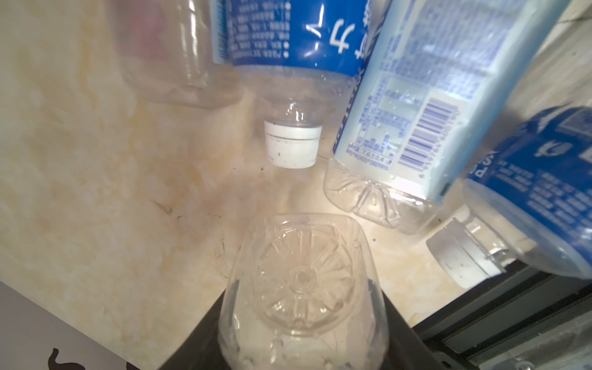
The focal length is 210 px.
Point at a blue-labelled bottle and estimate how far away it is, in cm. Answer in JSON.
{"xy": [453, 51], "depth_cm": 7.1}
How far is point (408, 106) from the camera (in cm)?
7.9
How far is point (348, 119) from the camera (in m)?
0.093
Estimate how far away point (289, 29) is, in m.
0.072
